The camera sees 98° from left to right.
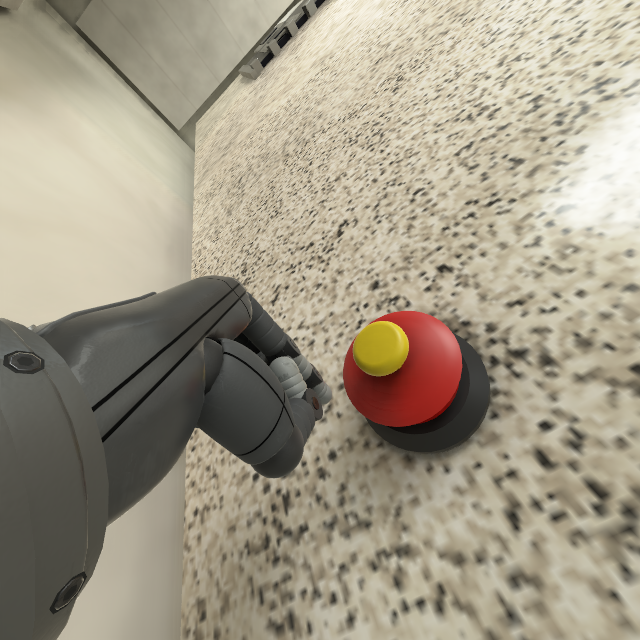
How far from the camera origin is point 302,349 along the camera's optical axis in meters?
0.253

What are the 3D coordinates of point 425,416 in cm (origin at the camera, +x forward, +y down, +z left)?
(12.9, 4.5, -4.9)

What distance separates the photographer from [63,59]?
3.684 ft

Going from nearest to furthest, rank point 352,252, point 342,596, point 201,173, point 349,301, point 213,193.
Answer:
1. point 342,596
2. point 349,301
3. point 352,252
4. point 213,193
5. point 201,173

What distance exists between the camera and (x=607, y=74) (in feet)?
0.685

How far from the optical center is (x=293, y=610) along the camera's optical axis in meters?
0.157

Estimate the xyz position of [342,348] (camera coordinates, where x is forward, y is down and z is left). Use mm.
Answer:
(227, 24, -19)

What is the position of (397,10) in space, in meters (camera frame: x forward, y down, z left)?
(0.561, -0.630, -0.158)

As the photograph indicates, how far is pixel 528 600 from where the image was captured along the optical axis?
0.367 ft

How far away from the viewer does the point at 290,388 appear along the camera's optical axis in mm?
117

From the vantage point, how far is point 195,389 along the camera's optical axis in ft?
0.210

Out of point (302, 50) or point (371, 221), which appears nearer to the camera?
point (371, 221)

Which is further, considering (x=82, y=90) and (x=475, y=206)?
(x=82, y=90)

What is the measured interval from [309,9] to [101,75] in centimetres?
109.9

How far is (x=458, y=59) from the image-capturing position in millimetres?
339

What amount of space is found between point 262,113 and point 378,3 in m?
0.377

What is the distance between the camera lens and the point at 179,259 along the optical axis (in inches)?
34.09

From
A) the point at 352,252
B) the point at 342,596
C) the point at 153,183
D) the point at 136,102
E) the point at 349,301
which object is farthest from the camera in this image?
the point at 136,102

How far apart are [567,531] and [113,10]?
249.5cm

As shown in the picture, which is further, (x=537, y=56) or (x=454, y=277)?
(x=537, y=56)

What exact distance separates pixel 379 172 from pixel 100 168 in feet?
3.050

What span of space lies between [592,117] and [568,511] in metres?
0.258

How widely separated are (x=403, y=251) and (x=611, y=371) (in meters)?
0.153
